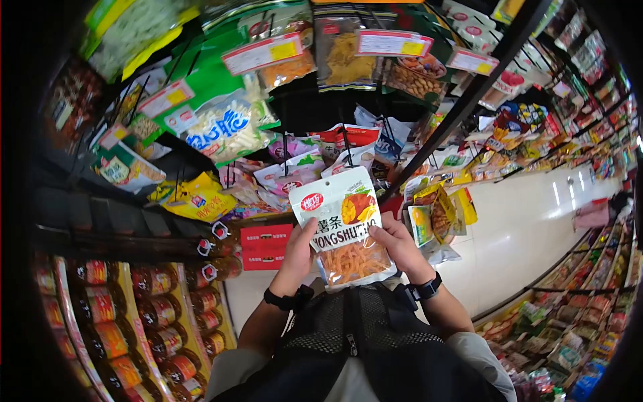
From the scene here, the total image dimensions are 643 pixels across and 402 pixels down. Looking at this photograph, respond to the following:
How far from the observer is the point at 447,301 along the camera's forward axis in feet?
1.120

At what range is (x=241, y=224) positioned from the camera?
1.223 meters

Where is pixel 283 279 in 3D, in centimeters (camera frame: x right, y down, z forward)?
(-10.5, 15.0, 37.1)

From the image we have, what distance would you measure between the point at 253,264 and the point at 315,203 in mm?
925

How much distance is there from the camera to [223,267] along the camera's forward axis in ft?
3.762

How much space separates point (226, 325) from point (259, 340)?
3.719 ft

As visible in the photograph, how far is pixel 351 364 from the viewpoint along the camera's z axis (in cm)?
19.6

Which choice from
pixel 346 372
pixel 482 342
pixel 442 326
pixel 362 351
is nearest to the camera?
pixel 346 372

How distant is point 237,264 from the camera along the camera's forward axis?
49.61 inches

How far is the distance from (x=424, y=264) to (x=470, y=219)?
598 millimetres

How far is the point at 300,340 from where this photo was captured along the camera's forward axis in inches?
9.50

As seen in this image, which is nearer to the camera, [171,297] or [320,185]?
[320,185]

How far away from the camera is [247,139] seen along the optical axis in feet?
1.339

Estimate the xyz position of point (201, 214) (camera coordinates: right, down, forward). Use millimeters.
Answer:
(-631, 55, 801)

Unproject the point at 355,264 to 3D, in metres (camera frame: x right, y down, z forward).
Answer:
(0.034, 0.118, 0.384)

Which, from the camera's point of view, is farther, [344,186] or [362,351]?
[344,186]

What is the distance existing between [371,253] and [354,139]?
1.639 feet

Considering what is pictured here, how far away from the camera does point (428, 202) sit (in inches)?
36.22

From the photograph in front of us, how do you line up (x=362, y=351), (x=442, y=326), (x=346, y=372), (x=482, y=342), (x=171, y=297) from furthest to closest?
(x=171, y=297) > (x=442, y=326) > (x=482, y=342) > (x=362, y=351) > (x=346, y=372)

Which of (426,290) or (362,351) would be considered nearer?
(362,351)

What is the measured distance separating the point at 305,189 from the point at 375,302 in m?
0.250

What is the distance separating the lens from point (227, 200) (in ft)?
2.795

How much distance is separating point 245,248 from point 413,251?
107.9 cm
